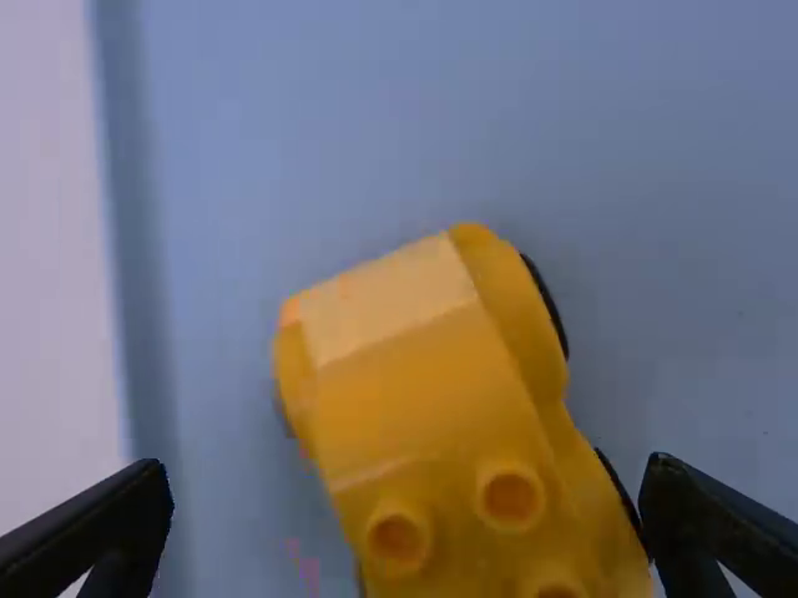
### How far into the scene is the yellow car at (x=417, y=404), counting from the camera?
approx. 8.0 cm

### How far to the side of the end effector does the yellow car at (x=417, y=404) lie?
0.2 cm to the right

